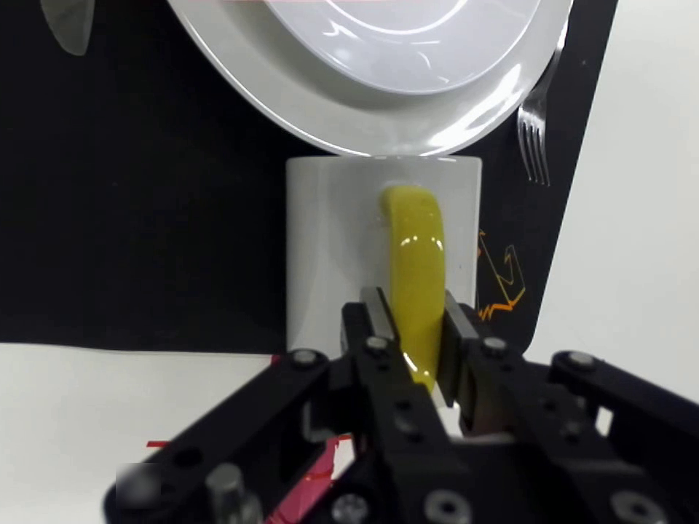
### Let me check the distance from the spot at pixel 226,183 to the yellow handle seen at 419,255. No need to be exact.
0.11 metres.

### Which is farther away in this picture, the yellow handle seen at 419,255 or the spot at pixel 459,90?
The spot at pixel 459,90.

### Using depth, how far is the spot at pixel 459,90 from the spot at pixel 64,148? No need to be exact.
0.18 metres.

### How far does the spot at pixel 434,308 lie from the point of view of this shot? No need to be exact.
0.15 metres.

